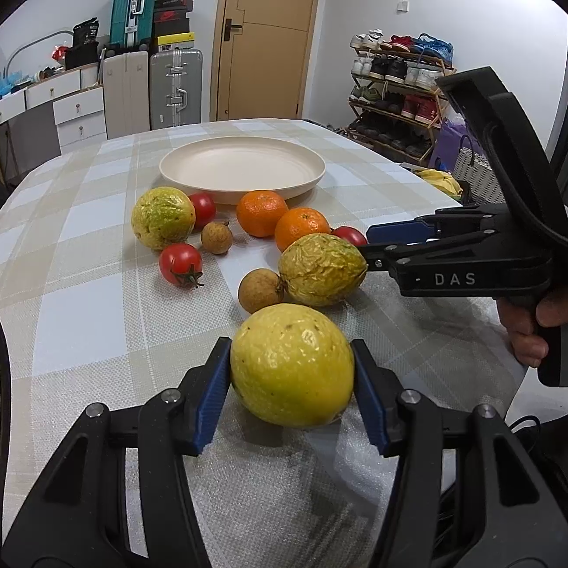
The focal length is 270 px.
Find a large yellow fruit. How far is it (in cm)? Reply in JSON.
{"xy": [291, 365], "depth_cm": 9.1}
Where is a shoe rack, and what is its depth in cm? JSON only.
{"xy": [403, 101], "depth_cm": 151.7}
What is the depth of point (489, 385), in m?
0.157
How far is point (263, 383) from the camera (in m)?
0.091
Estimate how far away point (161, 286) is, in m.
0.196
